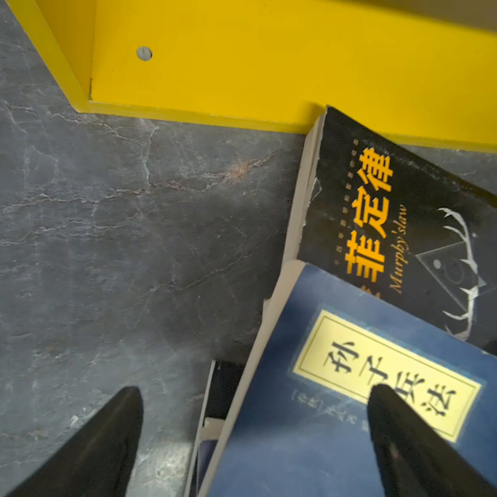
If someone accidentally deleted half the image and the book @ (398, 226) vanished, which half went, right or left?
right
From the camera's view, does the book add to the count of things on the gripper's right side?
yes
